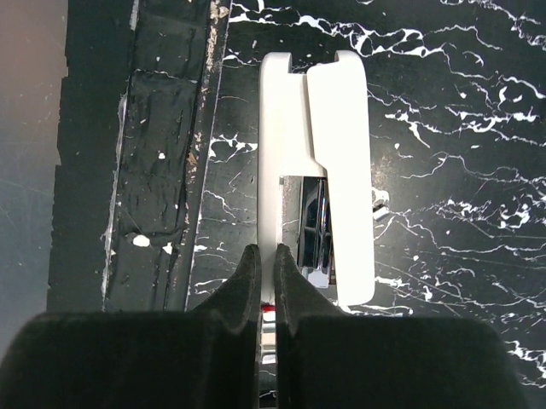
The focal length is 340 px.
[request] camera to the point at x=196, y=59 longer than camera to the point at x=295, y=134?
a) Yes
b) No
[reply] a
[request] Are the camera and the point at x=479, y=315 separated by more than 88 cm?
a) Yes
b) No
[reply] b
[request] The point at x=33, y=77 and the point at x=34, y=31: distance?
a) 8.4 cm
b) 3.9 cm
c) 18.2 cm
[reply] b
[request] Is the point at x=33, y=77 in excess of 50 cm from the lens?
a) Yes
b) No
[reply] b
[request] What's the depth of the point at x=357, y=214 in this frame?
a) 12.8 cm
b) 27.4 cm
c) 58.7 cm
d) 125.4 cm
[reply] a
[request] Please report the distance between the lens and the point at x=34, y=31.
a) 28.9 cm
b) 20.6 cm
c) 56.9 cm
d) 40.5 cm
[reply] a
[request] depth from camera for the point at x=89, y=112
a) 16.6 cm
b) 31.0 cm
[reply] b
